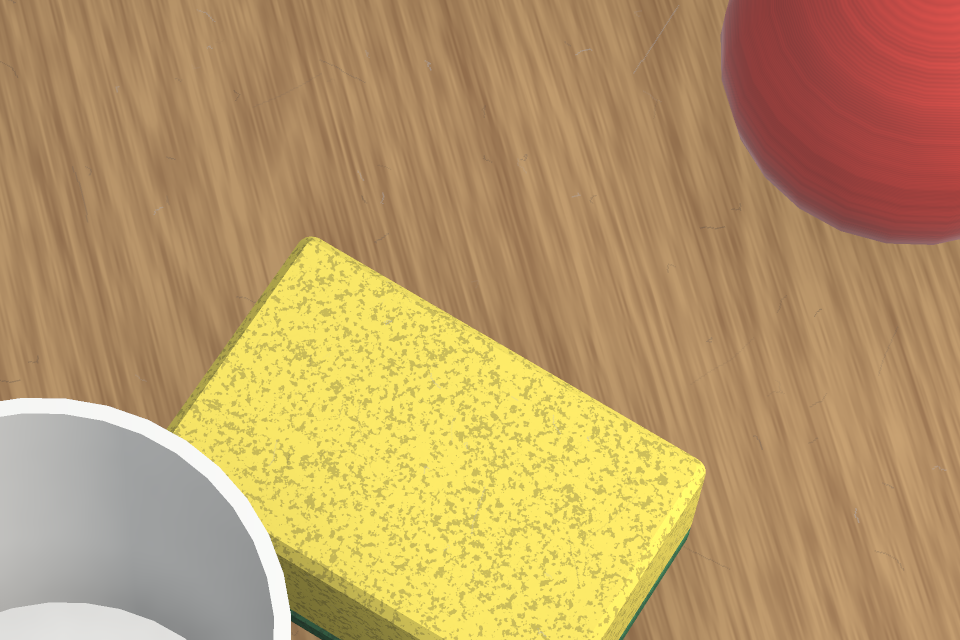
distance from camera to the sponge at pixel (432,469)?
78.4cm
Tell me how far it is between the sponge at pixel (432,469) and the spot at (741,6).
11.6cm
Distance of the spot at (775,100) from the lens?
80.4cm
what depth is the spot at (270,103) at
85.6cm
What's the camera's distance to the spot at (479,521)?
78.0cm
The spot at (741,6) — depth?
81.4cm
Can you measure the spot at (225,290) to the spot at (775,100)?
12.4cm
